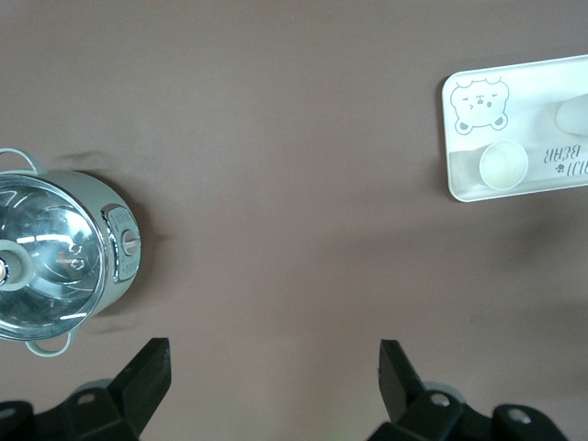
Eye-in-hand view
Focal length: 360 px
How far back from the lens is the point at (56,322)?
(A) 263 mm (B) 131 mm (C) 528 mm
(C)
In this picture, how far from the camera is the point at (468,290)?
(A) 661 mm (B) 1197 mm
(A)
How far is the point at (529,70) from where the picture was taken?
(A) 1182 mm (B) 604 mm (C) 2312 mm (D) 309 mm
(B)
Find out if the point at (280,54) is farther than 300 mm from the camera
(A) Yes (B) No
(A)
